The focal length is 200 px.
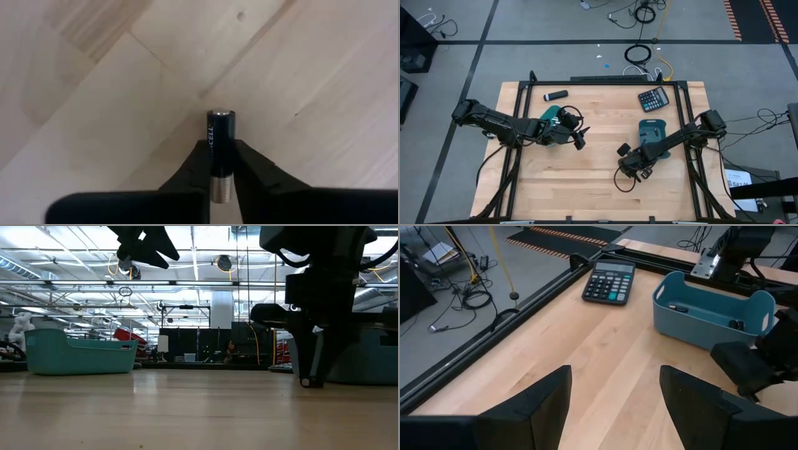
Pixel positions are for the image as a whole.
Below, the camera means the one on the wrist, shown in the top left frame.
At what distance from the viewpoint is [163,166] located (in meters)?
0.097

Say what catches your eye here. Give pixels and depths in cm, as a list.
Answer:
- dark battery (221, 124): 9.0 cm

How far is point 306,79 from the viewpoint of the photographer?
9.9 centimetres

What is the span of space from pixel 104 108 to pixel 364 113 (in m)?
0.135

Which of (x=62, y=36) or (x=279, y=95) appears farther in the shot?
(x=279, y=95)

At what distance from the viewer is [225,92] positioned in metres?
0.093

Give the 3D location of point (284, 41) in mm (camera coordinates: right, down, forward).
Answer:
(39, -33, 91)

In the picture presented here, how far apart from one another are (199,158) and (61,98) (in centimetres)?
6.1

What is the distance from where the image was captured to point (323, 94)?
0.337 ft

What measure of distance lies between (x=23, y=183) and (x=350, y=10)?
16.8 centimetres

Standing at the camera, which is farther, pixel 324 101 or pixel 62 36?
pixel 324 101

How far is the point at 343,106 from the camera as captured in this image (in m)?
0.107

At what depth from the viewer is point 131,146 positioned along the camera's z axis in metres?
0.092

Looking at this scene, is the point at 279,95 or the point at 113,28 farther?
the point at 279,95

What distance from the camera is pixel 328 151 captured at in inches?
4.46

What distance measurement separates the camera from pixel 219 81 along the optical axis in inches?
3.58

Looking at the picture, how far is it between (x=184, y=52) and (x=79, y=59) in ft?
0.136

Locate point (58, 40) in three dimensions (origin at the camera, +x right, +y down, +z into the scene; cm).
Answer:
(-5.4, -2.7, 7.6)
